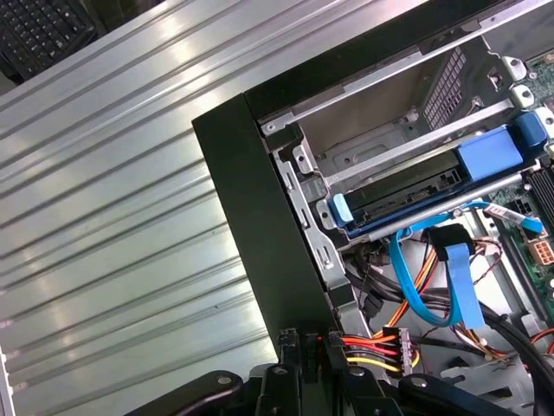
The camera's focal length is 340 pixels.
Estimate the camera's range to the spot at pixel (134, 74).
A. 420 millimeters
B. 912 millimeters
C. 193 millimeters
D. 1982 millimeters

A. 420 millimeters

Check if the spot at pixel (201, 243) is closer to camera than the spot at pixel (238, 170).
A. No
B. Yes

A. No

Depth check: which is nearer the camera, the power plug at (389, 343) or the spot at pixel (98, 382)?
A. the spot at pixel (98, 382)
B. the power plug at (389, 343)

B. the power plug at (389, 343)

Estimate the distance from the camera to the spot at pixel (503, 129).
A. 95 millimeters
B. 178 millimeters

B. 178 millimeters

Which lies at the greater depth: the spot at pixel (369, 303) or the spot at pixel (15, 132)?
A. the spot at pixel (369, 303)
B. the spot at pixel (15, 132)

B. the spot at pixel (15, 132)

